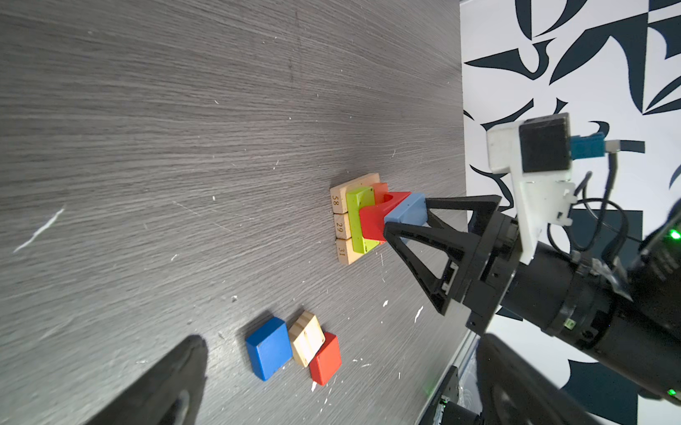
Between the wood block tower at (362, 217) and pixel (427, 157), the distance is 25.3 cm.
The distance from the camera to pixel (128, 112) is 15.1 cm.
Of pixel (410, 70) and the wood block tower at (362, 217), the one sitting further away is pixel (410, 70).
